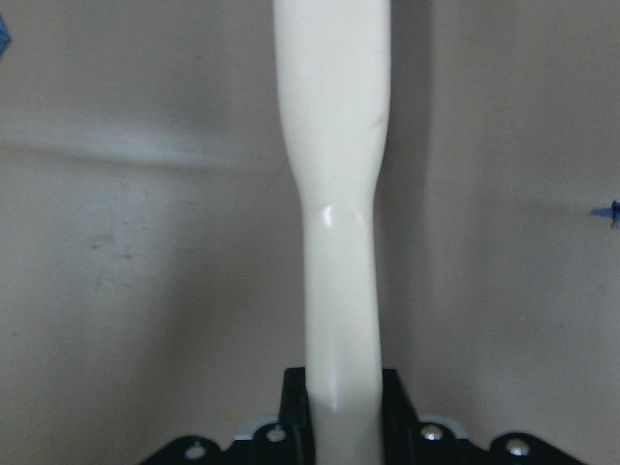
Q: how far away is point (220, 48) from point (261, 284)
[centimeters]
A: 15.5 centimeters or so.
Q: Distance from point (387, 276) to point (442, 338), in centimeters?
A: About 5.6 centimeters apart.
Q: camera to point (442, 338) distance pls
[centimeters]
A: Somewhere near 29.9 centimeters.
Q: How far does the camera sit from point (216, 157), in centimeters?
A: Depth: 29.3 centimeters.
